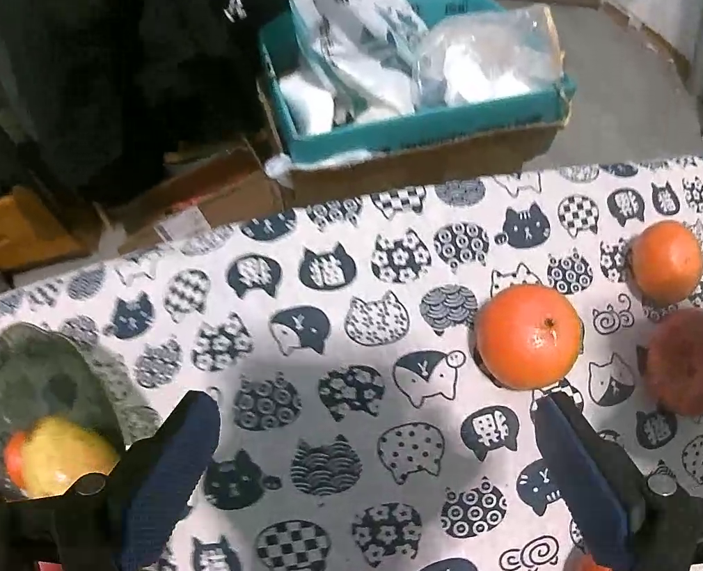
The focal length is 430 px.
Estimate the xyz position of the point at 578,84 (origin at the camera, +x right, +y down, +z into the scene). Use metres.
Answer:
(0.651, -0.581, 1.010)

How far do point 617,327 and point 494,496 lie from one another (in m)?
0.157

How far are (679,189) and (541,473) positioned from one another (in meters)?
0.294

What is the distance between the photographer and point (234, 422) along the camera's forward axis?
0.235m

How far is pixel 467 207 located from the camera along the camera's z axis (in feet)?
0.995

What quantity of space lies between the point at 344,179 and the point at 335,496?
32.8 centimetres

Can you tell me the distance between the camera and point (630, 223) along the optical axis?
11.91 inches

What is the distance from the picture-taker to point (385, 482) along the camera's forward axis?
227 millimetres

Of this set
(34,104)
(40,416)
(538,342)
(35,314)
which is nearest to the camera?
(538,342)

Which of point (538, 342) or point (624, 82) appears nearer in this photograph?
point (538, 342)

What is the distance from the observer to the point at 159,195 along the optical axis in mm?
681

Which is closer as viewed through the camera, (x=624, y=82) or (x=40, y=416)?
(x=40, y=416)

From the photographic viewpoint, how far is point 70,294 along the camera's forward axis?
11.50 inches

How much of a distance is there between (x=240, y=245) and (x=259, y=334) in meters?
0.069

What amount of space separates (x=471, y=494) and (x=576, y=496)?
0.543 ft

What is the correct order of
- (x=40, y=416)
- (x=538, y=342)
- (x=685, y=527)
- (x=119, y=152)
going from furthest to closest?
1. (x=119, y=152)
2. (x=40, y=416)
3. (x=538, y=342)
4. (x=685, y=527)

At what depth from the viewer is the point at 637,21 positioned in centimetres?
117.9

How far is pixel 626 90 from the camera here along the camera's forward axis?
100.1cm

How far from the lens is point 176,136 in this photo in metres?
0.716

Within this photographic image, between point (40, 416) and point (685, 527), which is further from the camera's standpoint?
point (40, 416)

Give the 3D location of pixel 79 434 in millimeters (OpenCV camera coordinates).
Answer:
(-163, 89, 205)

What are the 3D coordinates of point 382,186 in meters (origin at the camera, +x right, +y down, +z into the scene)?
(0.035, -0.112, 0.478)

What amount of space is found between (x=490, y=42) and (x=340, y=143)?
22.0 centimetres
